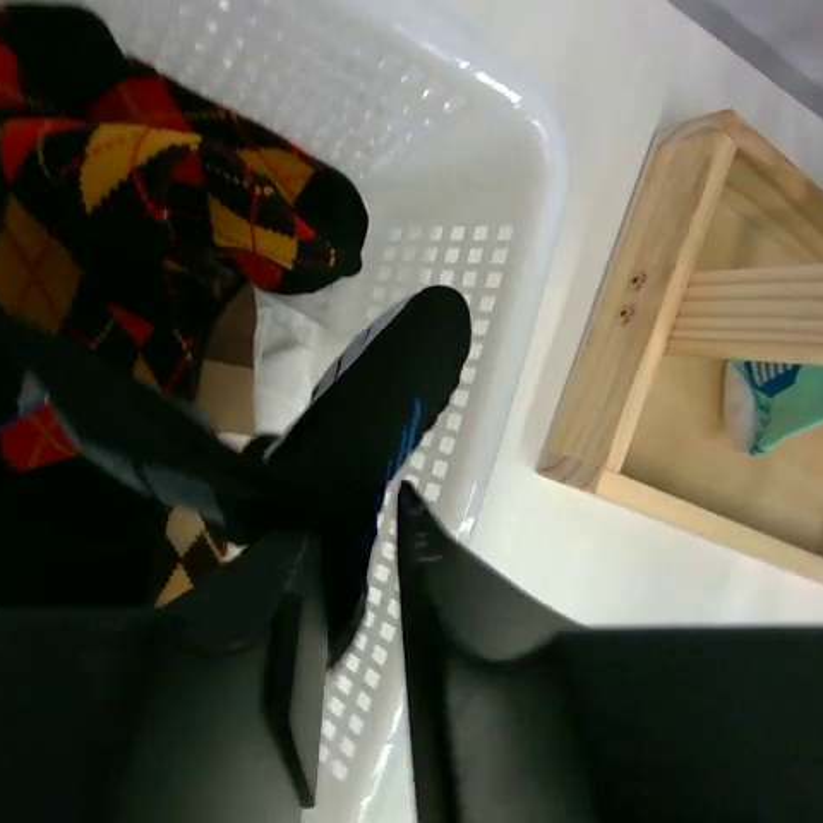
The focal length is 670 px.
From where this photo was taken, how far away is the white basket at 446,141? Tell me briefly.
It's roughly 28.8 cm from the lens.
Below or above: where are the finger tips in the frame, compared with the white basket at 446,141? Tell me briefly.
In the frame, the finger tips are below the white basket at 446,141.
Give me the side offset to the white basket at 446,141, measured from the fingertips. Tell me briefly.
Close to 3.6 cm right.
